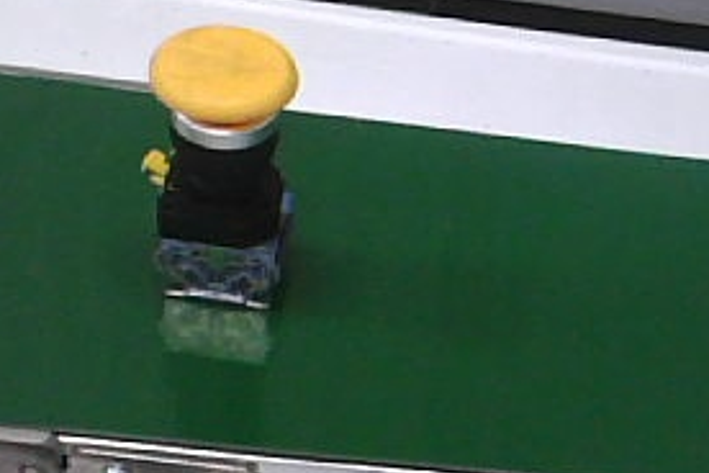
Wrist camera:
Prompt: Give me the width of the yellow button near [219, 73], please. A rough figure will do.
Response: 4 cm wide.

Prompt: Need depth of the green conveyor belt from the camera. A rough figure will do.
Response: 38 cm, roughly.

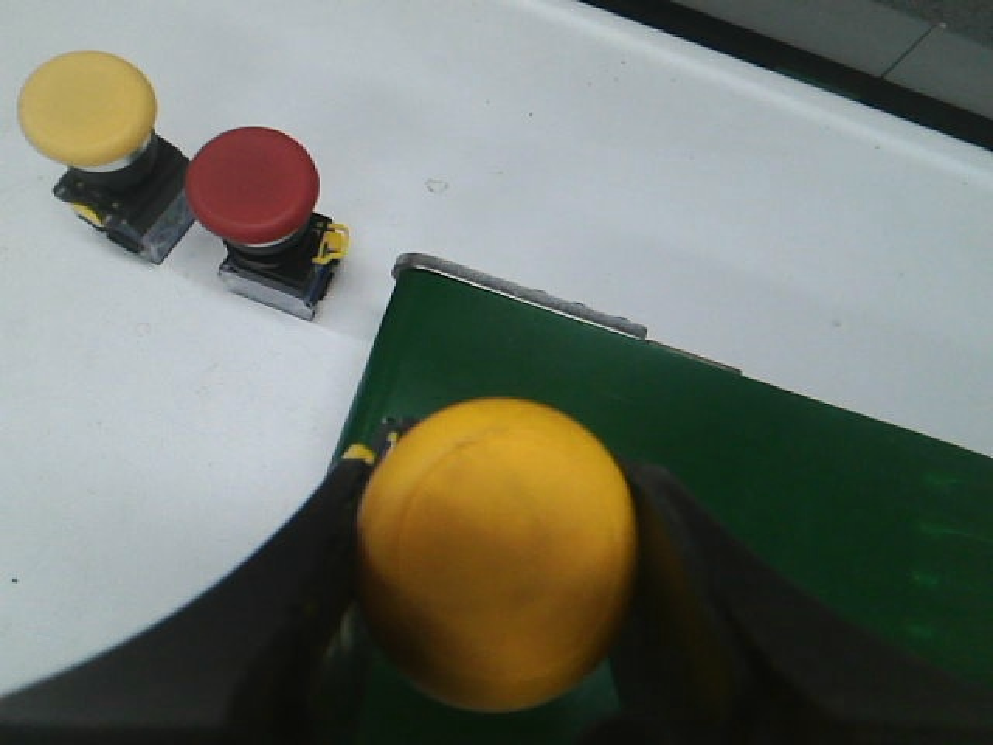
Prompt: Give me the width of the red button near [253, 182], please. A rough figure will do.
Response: 4 cm wide.

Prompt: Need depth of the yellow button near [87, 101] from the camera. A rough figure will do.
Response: 23 cm, roughly.

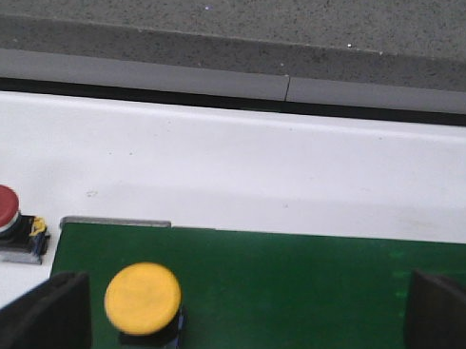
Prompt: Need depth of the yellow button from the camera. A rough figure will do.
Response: 25 cm, roughly.

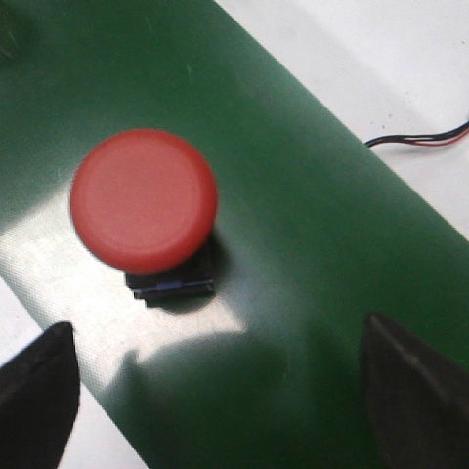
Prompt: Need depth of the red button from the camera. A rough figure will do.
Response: 12 cm, roughly.

